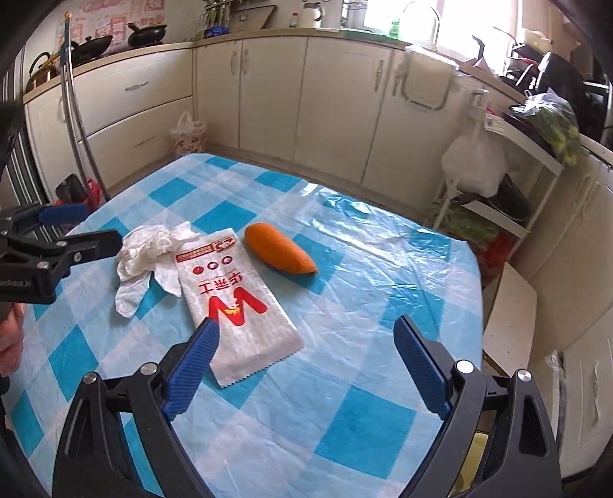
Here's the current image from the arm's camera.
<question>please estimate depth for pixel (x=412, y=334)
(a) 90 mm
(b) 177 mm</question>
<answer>a</answer>
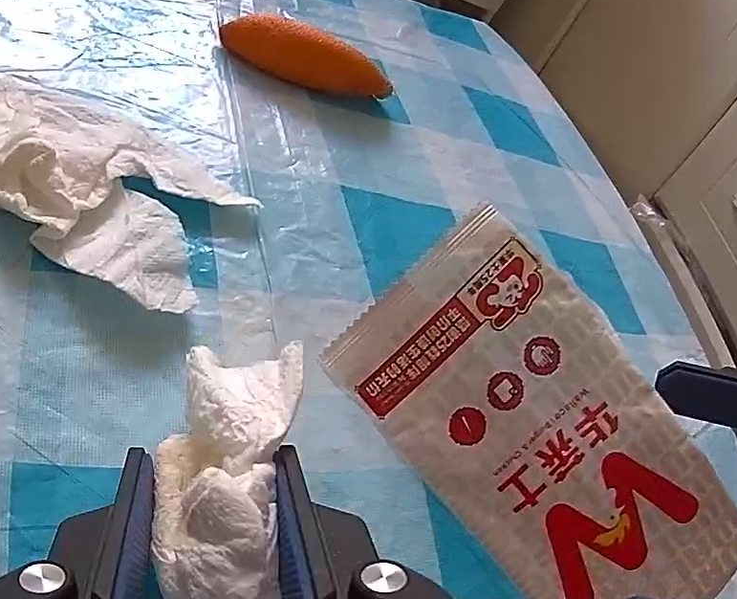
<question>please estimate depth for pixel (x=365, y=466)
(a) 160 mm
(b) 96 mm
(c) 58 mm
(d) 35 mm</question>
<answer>a</answer>
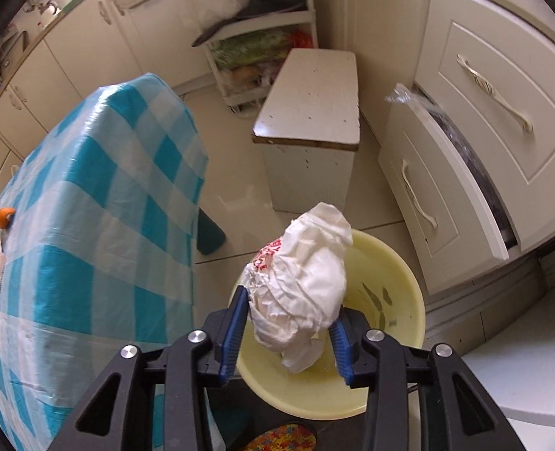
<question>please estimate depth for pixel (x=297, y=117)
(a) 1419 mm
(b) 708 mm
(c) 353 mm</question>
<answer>c</answer>
